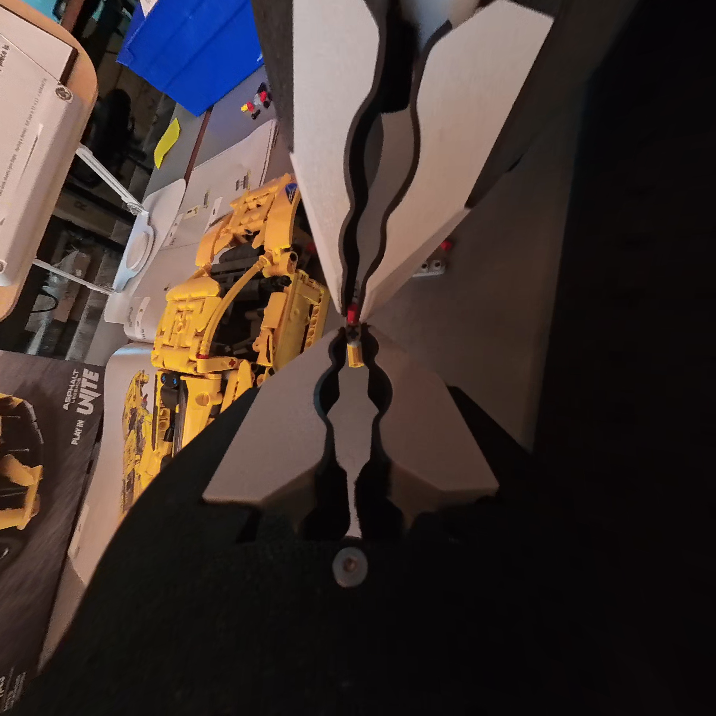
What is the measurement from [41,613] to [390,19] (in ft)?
1.924

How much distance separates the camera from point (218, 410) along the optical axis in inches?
7.20

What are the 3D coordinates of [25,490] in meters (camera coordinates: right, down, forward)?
(-0.371, 0.148, 0.335)

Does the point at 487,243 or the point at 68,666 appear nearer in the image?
the point at 68,666

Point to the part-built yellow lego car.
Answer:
(232, 310)

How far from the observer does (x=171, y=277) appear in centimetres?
35.7

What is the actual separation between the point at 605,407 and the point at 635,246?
0.198 ft

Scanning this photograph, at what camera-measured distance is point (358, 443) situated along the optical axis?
17.8cm

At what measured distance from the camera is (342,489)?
0.175 meters

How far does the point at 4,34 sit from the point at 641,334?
1.884ft

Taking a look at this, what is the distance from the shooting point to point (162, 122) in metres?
2.804

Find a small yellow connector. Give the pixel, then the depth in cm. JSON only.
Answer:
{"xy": [354, 355], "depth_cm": 14.4}

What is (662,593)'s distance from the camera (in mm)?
85

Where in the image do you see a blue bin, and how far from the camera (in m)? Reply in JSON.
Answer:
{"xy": [194, 50], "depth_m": 0.370}

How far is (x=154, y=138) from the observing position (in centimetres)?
269.8

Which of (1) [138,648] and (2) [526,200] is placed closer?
(1) [138,648]

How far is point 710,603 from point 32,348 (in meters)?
3.932

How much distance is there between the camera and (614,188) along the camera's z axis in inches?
4.73

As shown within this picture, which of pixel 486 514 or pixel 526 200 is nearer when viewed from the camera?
pixel 486 514

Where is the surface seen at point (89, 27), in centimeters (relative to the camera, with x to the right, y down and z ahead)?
(-120.0, -147.7, 134.4)
